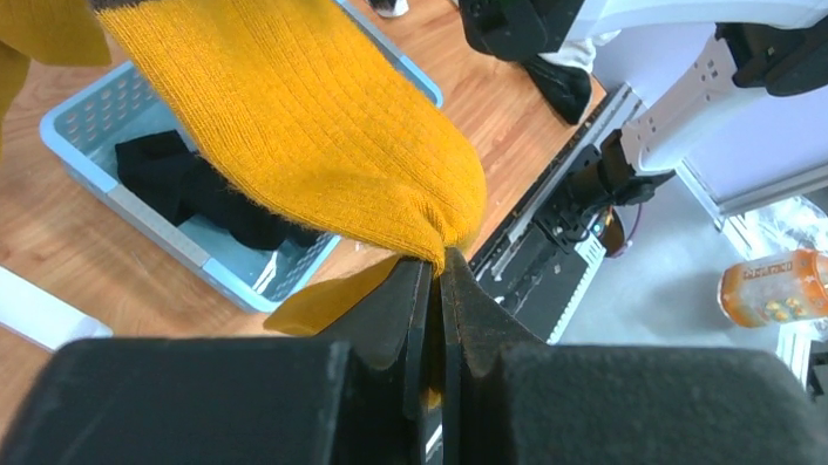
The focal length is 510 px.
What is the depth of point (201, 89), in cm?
11.3
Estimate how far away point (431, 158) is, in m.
0.146
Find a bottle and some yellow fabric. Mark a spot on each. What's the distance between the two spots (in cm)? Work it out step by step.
Bottle: pixel (792, 286), depth ≈ 72.8 cm
Yellow fabric: pixel (323, 134), depth ≈ 13.0 cm
Gap in the image plane ≈ 57.1 cm
Depth gap = 72.8 - 13.0 = 59.8 cm
Distance = √(gap in the image plane² + depth gap²) = √(57.1² + 59.8²) = 82.7 cm
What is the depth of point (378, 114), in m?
0.141
